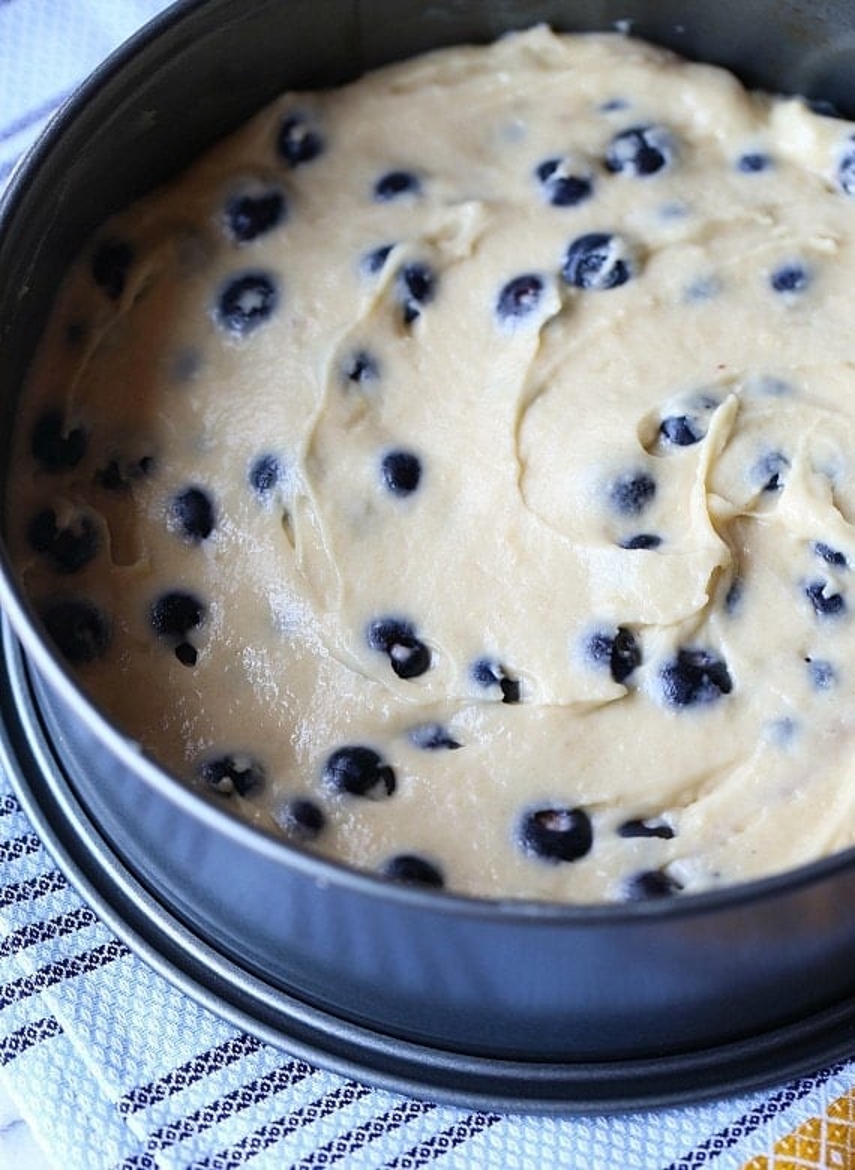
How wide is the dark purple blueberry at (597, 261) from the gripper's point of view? 1.4 centimetres
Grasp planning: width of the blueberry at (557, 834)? 1.3 centimetres
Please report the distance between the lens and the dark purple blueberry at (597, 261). 45.2 centimetres
